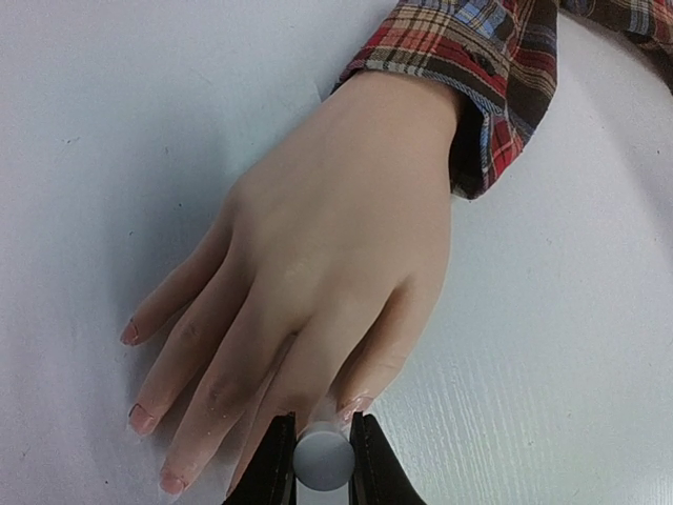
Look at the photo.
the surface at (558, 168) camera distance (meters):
0.181
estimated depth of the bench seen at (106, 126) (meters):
0.151
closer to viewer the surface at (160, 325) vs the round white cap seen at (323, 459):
round white cap seen at (323, 459)
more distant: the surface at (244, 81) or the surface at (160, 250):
surface at (244, 81)
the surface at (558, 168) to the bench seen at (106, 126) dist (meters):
0.253
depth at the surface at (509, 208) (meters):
0.166
